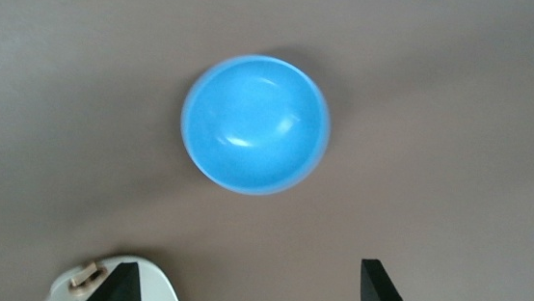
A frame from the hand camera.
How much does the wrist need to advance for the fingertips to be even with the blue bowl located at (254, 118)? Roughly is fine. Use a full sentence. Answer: Counting only the direction the gripper points, the blue bowl located at (254, 118) is ahead of the jaw tips by 23 cm.
